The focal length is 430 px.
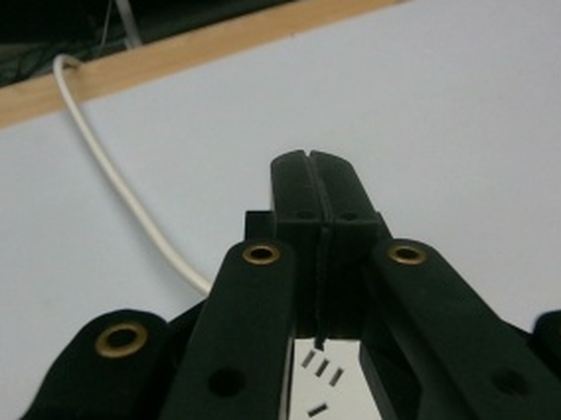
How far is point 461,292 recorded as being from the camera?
67mm

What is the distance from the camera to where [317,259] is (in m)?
0.087

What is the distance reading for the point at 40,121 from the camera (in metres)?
0.343

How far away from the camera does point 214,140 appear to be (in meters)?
0.312

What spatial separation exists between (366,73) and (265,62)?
0.289ft

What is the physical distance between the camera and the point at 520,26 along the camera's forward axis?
38.2cm

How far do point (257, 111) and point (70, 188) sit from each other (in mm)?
145

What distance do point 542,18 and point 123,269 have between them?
413 mm

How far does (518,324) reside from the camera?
0.206 meters

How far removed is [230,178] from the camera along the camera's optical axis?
0.937 ft

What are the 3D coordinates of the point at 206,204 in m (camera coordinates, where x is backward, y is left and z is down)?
(-0.272, 0.047, -0.004)

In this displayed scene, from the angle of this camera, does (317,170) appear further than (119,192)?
No

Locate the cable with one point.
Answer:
[125, 194]

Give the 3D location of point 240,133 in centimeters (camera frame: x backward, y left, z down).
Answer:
(-31.5, 3.0, -5.7)

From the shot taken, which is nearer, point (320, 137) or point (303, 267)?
point (303, 267)

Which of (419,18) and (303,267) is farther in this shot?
(419,18)

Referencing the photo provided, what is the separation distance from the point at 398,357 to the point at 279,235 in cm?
3.1

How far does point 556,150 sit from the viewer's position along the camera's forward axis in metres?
0.279
